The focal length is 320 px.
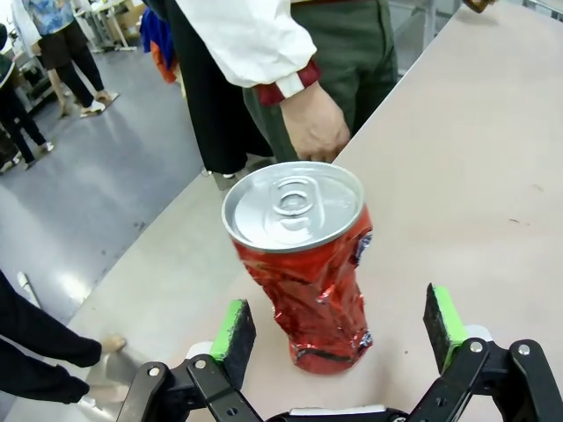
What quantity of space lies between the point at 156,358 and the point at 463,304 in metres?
1.138

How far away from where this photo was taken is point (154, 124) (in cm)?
198.1

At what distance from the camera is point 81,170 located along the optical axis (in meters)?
1.837

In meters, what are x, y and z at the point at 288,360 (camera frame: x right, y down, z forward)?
(0.005, 0.093, 0.189)

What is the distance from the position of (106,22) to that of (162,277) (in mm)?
3522

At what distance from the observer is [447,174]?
0.257m

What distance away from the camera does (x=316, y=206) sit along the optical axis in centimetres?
10.9

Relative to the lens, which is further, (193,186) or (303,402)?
(193,186)

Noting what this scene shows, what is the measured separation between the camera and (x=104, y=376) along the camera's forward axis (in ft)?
3.307

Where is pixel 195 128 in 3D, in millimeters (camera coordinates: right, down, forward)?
(-340, -345, 1204)

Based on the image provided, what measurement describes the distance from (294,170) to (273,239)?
0.037 metres

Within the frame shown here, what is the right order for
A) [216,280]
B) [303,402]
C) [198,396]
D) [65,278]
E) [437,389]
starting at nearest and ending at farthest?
1. [437,389]
2. [198,396]
3. [303,402]
4. [216,280]
5. [65,278]

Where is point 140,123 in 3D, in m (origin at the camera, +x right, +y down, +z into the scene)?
(-0.994, -0.649, 2.032)

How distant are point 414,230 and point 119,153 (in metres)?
2.043

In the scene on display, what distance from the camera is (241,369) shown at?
4.44 inches

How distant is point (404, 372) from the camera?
0.171m

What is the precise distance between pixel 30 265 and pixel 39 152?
1287 millimetres

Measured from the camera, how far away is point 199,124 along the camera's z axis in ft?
3.857

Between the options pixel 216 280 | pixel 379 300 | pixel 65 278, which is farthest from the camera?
pixel 65 278

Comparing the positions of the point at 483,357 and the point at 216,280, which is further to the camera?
the point at 216,280

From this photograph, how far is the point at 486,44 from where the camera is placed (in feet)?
1.344

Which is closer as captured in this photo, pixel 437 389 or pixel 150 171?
pixel 437 389

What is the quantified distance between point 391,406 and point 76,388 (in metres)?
1.053
